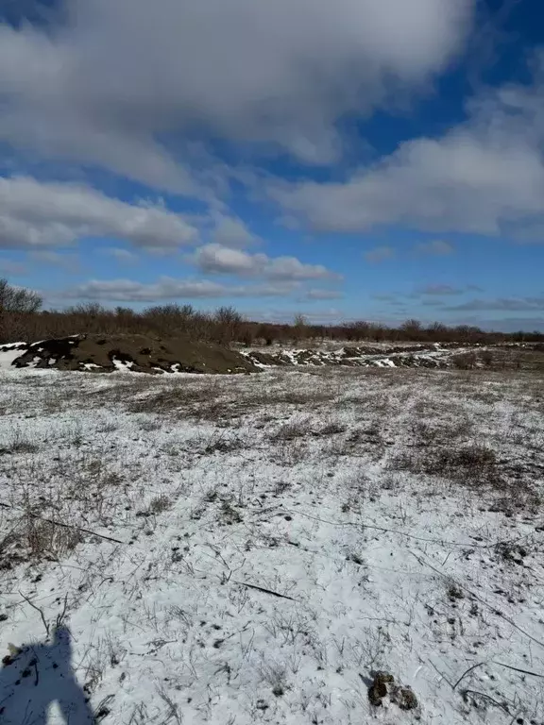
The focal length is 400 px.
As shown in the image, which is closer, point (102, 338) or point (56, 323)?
point (102, 338)

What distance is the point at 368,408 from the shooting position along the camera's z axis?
13.4 meters

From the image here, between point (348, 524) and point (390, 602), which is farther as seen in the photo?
point (348, 524)

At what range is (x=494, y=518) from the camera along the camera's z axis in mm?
5613

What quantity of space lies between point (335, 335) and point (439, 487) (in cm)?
7315

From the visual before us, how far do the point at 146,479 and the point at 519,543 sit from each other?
5.43 meters

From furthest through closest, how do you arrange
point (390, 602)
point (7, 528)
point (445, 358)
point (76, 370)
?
point (445, 358), point (76, 370), point (7, 528), point (390, 602)

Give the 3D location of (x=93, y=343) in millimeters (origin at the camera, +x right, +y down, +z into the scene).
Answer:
(-10837, -1172, 24422)

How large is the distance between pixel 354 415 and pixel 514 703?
30.7 feet

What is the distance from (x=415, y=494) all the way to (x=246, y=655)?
13.2ft

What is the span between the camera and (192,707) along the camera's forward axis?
9.18 feet

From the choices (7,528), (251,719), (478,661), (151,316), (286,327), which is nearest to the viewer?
(251,719)

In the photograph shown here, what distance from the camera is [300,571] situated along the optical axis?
4.38 m

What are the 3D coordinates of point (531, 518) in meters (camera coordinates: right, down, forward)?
(3.60, 2.17, 5.60)

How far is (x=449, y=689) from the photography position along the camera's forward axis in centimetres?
298

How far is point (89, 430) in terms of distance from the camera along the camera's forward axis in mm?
9547

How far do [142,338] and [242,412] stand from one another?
52.9ft

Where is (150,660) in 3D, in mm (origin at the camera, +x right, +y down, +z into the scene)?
(-956, 2348, 3178)

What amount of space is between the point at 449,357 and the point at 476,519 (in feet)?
144

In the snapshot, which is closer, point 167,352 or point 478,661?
point 478,661

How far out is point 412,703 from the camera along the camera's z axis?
2.84m

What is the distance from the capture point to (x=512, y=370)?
32.7m

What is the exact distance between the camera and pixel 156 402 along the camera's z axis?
1334 centimetres
